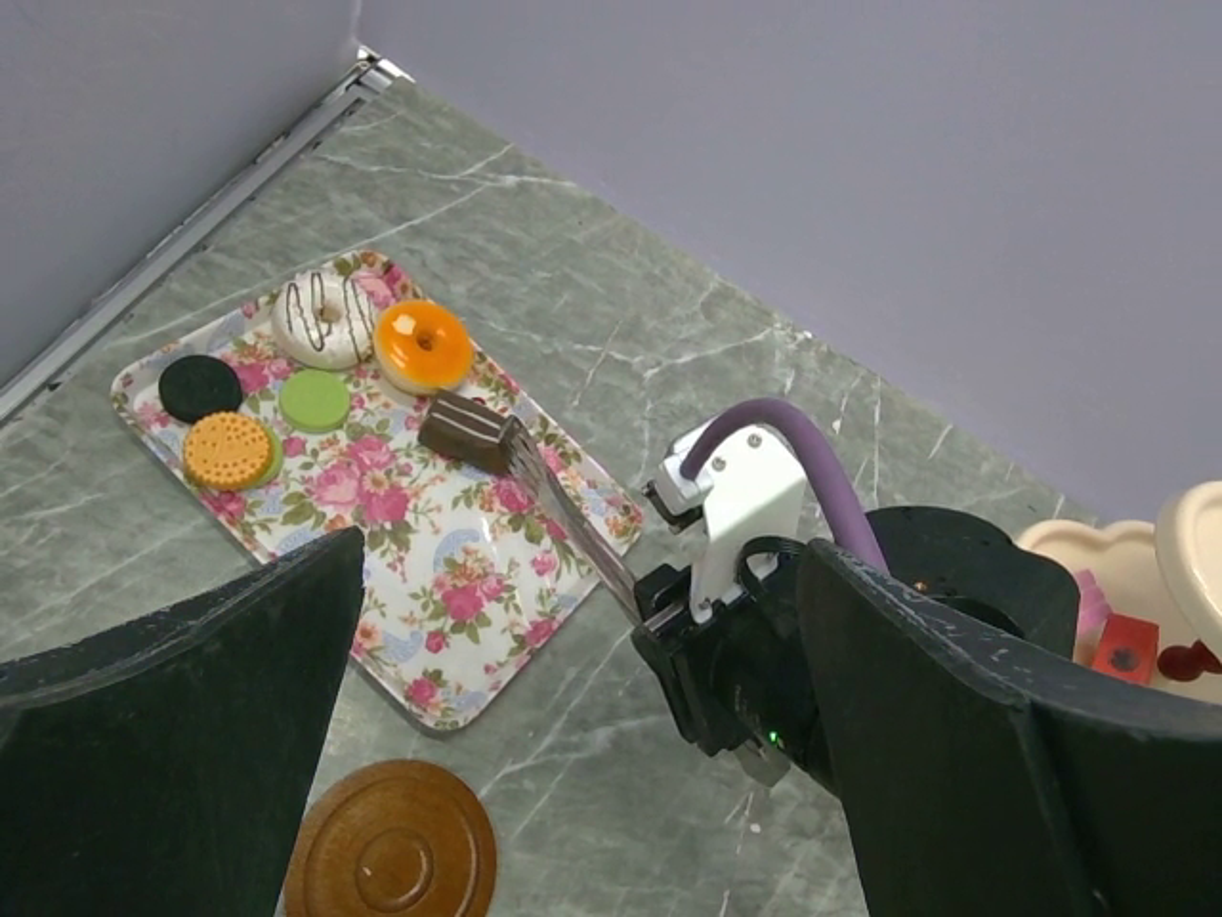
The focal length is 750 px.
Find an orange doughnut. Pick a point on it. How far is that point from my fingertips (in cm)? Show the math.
Where the fingertips would meet: pixel (578, 552), depth ≈ 14.9 cm
Orange doughnut: pixel (422, 342), depth ≈ 52.1 cm
Ahead = object depth - fingertip depth = 52.1 - 14.9 = 37.2 cm
Right of the fingertips ≈ -12.3 cm
Down from the fingertips ≈ -10.2 cm
Distance = sqrt(ahead^2 + right^2 + down^2) = sqrt(37.2^2 + (-12.3)^2 + (-10.2)^2) = 40.5 cm
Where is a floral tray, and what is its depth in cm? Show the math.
Pixel: (472, 577)
Opposite edges: (199, 331), (524, 662)
Size in pixels = sqrt((524 - 199)^2 + (662 - 331)^2) = 464 px
Physical size ≈ 29.8 cm
Distance from the camera = focal length * physical size / size in pixels = 750 * 29.8 / 464 = 48.2 cm
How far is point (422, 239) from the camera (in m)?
0.596
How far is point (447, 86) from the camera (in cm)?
67.5
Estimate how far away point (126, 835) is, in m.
0.078
